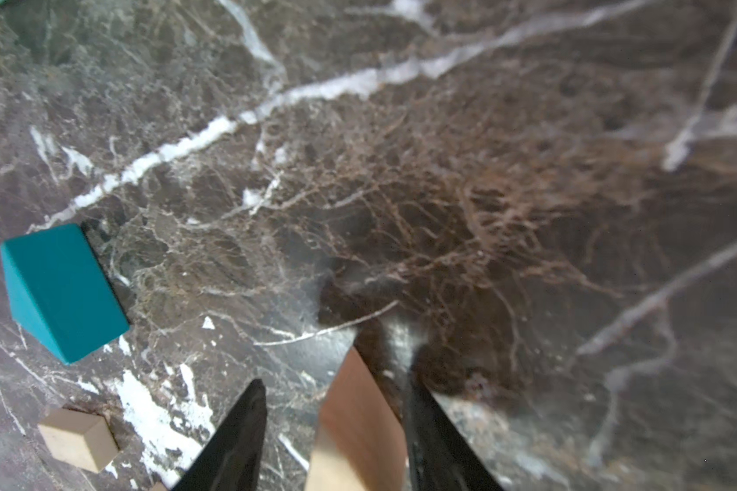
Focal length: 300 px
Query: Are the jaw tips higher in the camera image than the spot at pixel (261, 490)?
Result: yes
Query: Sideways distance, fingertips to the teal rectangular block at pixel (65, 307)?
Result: left: 4.8 inches
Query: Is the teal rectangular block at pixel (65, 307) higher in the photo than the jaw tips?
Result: yes
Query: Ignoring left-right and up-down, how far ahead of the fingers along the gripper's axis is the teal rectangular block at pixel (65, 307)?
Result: ~1.6 inches
